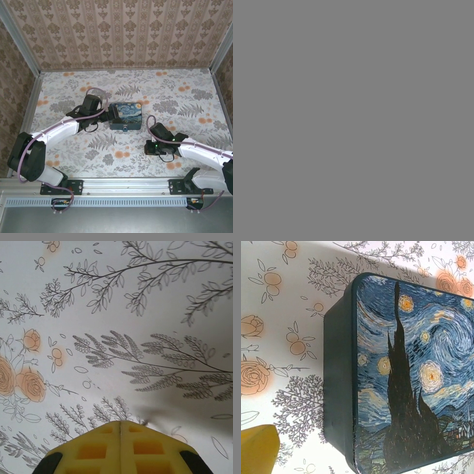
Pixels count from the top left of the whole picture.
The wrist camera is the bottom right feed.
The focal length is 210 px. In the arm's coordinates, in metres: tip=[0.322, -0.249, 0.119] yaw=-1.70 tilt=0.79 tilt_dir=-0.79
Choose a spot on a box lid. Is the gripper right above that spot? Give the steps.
Box lid: at (434, 372)
Spot straight below the gripper: (353, 422)
Error right in the image ~ 0.063 m
Error up in the image ~ 0.030 m
Image right, in the arm's axes = (cos(yaw), sin(yaw)) = (cos(-1.70), sin(-1.70)) = (-0.129, -0.992)
Image up, in the arm's axes = (-sin(yaw), cos(yaw)) = (0.992, -0.129)
Move = error right * image right + error up * image up = 0.063 * (-0.129, -0.992) + 0.030 * (0.992, -0.129) = (0.022, -0.066) m
Goal = tip + move = (0.322, -0.249) + (0.022, -0.066) = (0.344, -0.315) m
Distance to move = sqrt(0.022**2 + (-0.066)**2) = 0.070 m
Lined up (within 0.02 m)? 0.070 >= 0.02, so no
